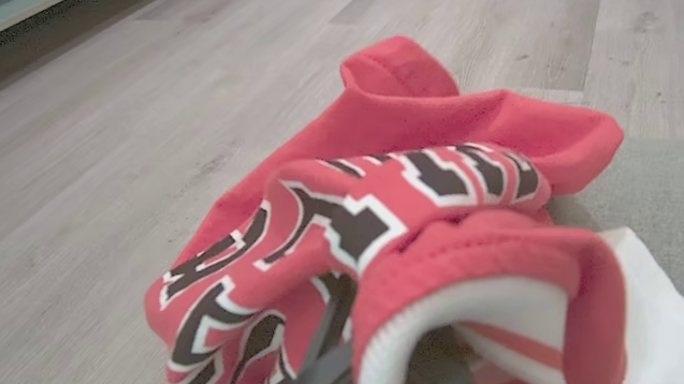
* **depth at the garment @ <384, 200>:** 0.09 metres
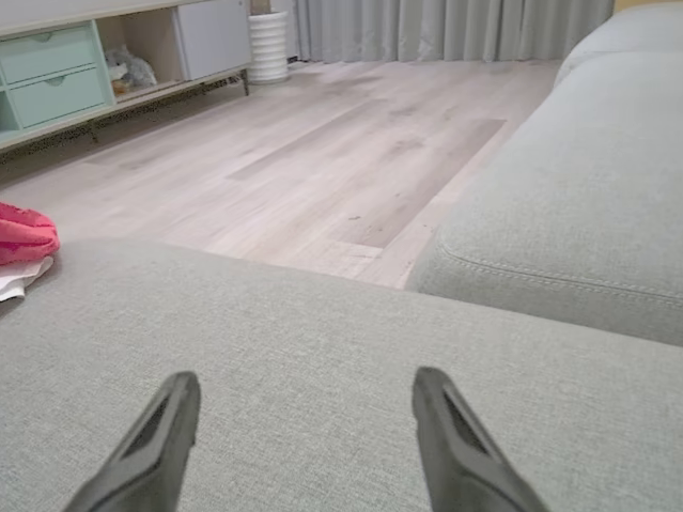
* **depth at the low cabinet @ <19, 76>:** 1.93 metres
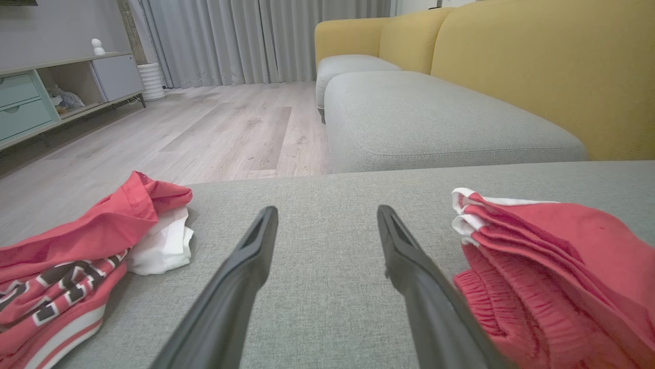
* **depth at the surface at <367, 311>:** 0.18 metres
